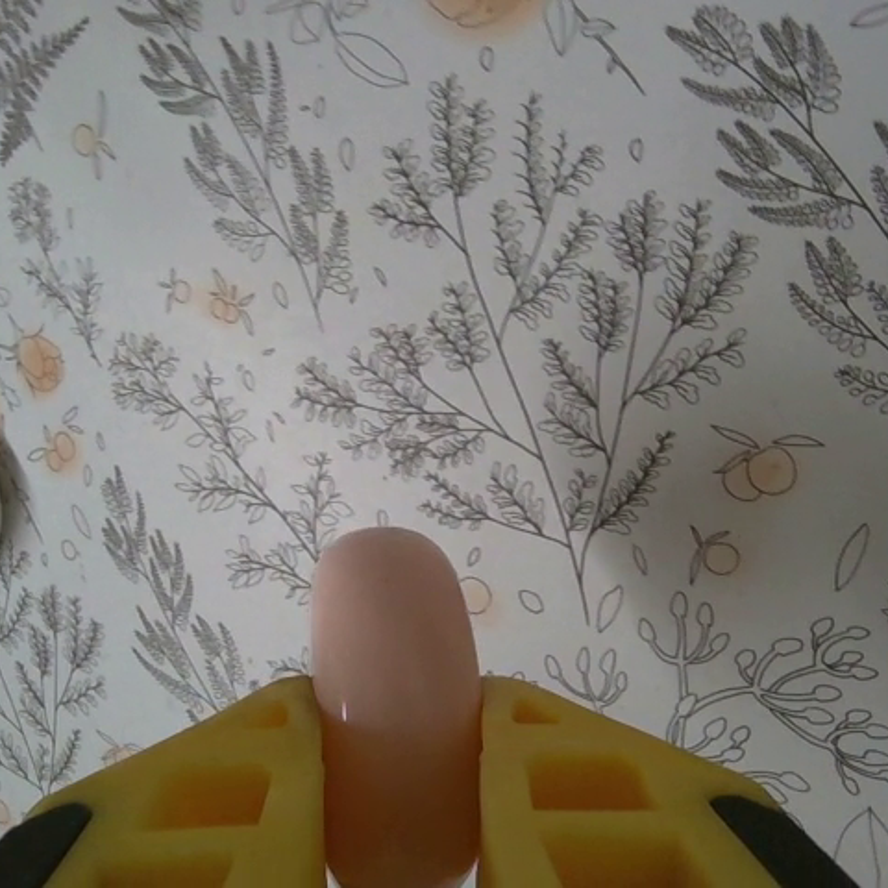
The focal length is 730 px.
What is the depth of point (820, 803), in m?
0.15
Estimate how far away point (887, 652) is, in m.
0.14
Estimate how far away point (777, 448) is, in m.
0.14
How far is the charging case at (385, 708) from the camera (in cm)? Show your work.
True size ≈ 1.8 cm
Edge pixels: (320, 711), (479, 704)
Apparent size = √((479 - 320)² + (711 - 704)²) = 159 px
Distance = focal length × true size / apparent size = 730 × 1.8 / 159 = 8.3 cm
